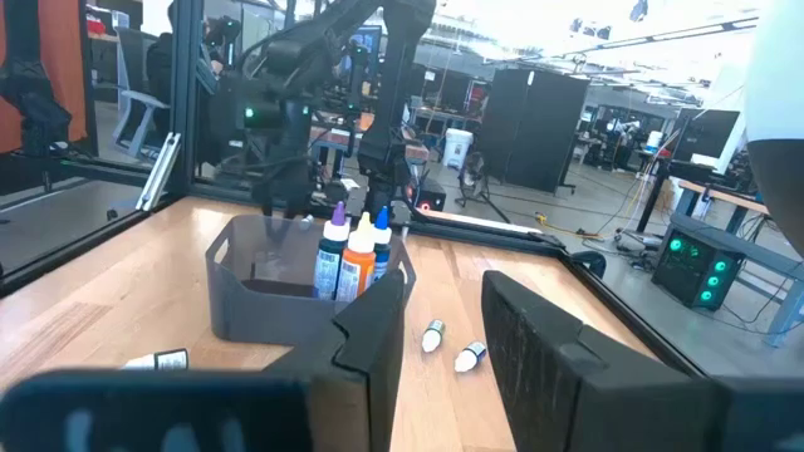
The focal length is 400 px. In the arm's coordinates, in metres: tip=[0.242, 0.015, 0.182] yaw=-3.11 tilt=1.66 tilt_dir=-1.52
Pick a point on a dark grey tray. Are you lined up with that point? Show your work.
Dark grey tray: pixel (271, 301)
Where the gripper would land if it went straight down: below the image
Gap right in the image ≈ -0.102 m
Gap up in the image ≈ 0.227 m
Image right, in the arm's axes = (cos(yaw), sin(yaw)) = (cos(-3.11), sin(-3.11)) = (-1.000, -0.032)
Image up, in the arm's axes = (-sin(yaw), cos(yaw)) = (0.032, -1.000)
Move = gap right * image right + gap up * image up = -0.102 * (-1.000, -0.032) + 0.227 * (0.032, -1.000) = (0.109, -0.224) m
Target = tip + move = (0.242, 0.015) + (0.109, -0.224) = (0.351, -0.209) m
Distance to move = sqrt(0.109^2 + (-0.224)^2) = 0.249 m
Lined up (within 0.02 m)? 0.249 >= 0.02, so no
